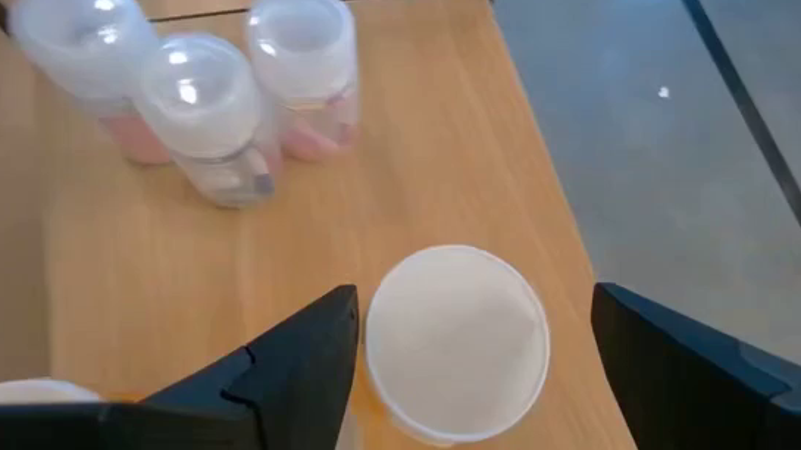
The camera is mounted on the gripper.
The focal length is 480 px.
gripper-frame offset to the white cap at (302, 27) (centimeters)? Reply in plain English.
Measured from the fingertips in the gripper frame, the white cap at (302, 27) lies 5.1 cm to the left, 6.1 cm up and 5.9 cm forward.
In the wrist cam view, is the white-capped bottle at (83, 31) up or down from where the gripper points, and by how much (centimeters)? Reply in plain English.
The up/down offset of the white-capped bottle at (83, 31) from the tool axis, in the gripper's own frame, is 6.0 cm up.
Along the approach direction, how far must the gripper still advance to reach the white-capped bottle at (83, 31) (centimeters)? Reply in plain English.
The axial distance from the jaws to the white-capped bottle at (83, 31) is 4.5 cm.
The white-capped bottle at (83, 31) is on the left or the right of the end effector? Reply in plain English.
Aligning the TCP with the white-capped bottle at (83, 31) requires a shift to the left.
